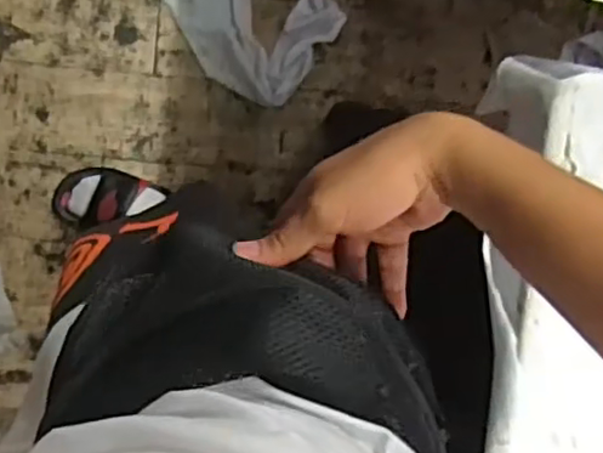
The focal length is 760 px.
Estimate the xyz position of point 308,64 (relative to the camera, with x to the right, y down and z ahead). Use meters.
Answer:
(0.009, -0.280, 1.333)

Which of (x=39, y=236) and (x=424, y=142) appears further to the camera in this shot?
(x=39, y=236)

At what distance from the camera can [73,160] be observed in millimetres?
1274

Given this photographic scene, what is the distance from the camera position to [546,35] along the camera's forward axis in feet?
4.733

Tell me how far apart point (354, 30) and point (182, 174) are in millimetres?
390

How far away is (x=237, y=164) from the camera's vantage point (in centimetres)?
132.3

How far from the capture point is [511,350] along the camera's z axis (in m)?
0.611

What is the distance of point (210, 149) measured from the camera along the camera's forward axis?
1.314 meters

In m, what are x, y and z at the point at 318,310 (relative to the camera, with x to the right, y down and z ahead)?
(0.007, 0.042, 0.389)

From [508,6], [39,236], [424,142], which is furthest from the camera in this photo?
[508,6]

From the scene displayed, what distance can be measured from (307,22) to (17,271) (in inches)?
25.87

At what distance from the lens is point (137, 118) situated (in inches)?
51.16

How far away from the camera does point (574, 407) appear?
2.030ft

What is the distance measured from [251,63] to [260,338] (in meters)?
0.991

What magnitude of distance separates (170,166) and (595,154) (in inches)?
32.76

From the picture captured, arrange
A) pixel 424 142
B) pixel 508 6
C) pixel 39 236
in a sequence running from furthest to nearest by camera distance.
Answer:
1. pixel 508 6
2. pixel 39 236
3. pixel 424 142

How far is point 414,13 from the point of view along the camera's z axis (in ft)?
4.549

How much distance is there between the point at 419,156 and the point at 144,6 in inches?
38.89

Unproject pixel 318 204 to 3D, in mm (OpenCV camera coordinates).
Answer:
(8, -12, 429)

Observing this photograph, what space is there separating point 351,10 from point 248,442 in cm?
114.2

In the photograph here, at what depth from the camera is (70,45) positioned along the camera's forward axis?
1.261 m

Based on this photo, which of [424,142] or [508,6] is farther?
[508,6]
